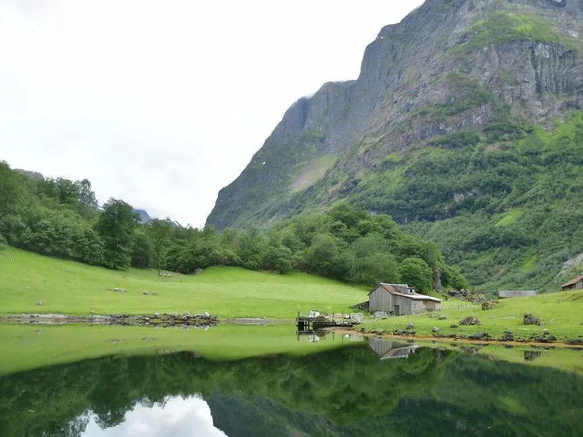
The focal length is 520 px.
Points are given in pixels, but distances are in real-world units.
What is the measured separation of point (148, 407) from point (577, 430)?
14958 millimetres

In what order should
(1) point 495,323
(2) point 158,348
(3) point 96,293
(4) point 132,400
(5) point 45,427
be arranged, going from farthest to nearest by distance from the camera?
(3) point 96,293, (1) point 495,323, (2) point 158,348, (4) point 132,400, (5) point 45,427

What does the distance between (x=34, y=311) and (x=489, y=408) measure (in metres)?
50.1

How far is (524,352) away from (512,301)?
119 ft

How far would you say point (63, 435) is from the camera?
1537cm

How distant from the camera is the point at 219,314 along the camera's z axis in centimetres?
6701

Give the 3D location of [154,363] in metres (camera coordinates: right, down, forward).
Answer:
(-7.87, 8.36, 29.57)

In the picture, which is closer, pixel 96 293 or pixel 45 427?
pixel 45 427

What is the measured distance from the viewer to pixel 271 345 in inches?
1684

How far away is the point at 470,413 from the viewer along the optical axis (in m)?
19.1

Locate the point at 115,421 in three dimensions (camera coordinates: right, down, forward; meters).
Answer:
(-5.92, 6.85, 17.27)

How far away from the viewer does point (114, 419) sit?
57.6 ft

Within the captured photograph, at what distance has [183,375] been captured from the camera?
2629cm

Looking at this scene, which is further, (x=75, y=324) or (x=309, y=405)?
(x=75, y=324)

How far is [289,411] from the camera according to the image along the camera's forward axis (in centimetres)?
2032

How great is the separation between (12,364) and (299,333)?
3619cm

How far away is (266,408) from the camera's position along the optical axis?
68.1 ft

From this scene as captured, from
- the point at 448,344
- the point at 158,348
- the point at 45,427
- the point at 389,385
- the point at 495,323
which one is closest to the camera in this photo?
the point at 45,427

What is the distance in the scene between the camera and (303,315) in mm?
73993

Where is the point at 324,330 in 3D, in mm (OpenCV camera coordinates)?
(4169, 14131, 64740)

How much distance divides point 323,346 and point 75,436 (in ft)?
97.5

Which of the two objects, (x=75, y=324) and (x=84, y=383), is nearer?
(x=84, y=383)

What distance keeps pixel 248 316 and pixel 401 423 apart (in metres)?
52.0
